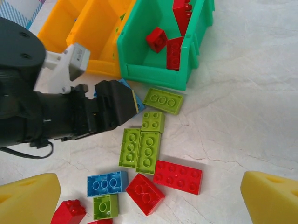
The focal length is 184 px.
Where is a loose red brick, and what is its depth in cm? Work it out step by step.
Pixel: (178, 176)
Edge pixels: (154, 171), (201, 183)
Span in the image = sqrt((201 - 154)^2 + (183 - 171)^2) = 49 px
Real span: about 6.5 cm
Depth = focal length * real span / span in the image = 184 * 6.5 / 49 = 24.4 cm
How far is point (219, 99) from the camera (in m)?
0.279
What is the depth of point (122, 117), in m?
0.230
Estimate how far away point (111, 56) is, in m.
0.403
